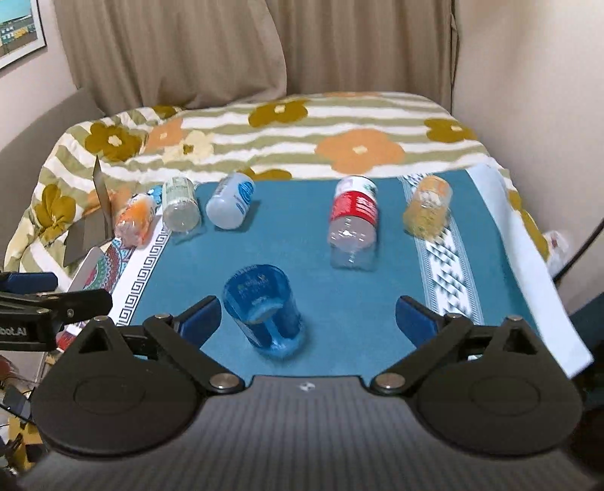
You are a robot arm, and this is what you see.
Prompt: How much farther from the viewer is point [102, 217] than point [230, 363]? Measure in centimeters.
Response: approx. 51.7 centimeters

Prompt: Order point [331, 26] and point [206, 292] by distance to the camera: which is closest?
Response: point [206, 292]

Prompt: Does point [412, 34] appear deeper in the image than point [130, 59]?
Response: no

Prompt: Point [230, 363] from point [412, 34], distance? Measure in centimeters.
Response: approx. 145.3 centimeters

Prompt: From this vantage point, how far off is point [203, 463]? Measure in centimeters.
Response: approx. 3.3 centimeters

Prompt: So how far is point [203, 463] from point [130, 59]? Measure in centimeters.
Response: approx. 188.2 centimeters

